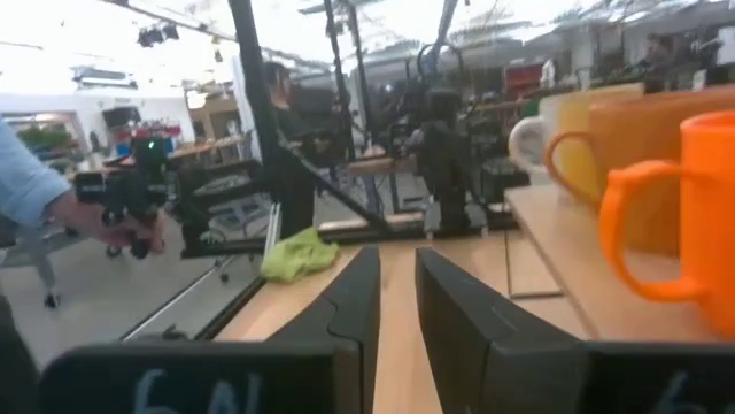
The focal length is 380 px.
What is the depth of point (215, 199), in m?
0.928
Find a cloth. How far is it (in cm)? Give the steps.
Location: (300, 257)
Opposite edges: (262, 273), (326, 244)
Size in the image = √((326 − 262)² + (273 − 244)²) = 70 px
True size ≈ 13.3 cm
Distance from the camera = focal length × true size ÷ size in the image = 380 × 13.3 ÷ 70 = 72.2 cm
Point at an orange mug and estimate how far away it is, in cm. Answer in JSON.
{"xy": [705, 170], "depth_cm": 14.3}
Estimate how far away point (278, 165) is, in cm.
79.2
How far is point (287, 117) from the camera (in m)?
2.445
